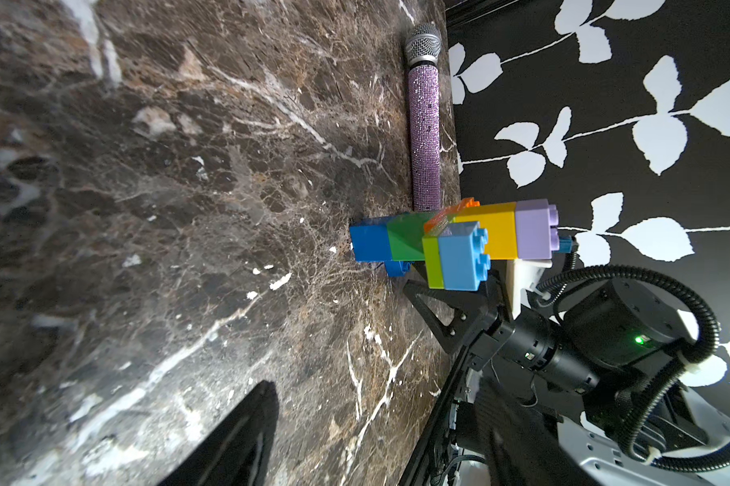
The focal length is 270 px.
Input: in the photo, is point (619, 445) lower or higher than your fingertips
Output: Point (619, 445) is lower in the photo.
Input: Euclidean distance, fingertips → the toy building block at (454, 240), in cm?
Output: Around 9.5 centimeters to the toy building block at (454, 240).
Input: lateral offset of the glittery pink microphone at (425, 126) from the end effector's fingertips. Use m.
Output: Best guess: 0.070 meters right.
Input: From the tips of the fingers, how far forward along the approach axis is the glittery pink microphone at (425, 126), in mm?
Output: It's 327 millimeters.
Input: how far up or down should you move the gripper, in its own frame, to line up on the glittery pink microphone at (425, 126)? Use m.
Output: In the tool frame, the vertical correction needed to align with the glittery pink microphone at (425, 126) is 0.046 meters up.
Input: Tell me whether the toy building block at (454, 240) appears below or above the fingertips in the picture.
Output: The toy building block at (454, 240) appears above the fingertips in the picture.
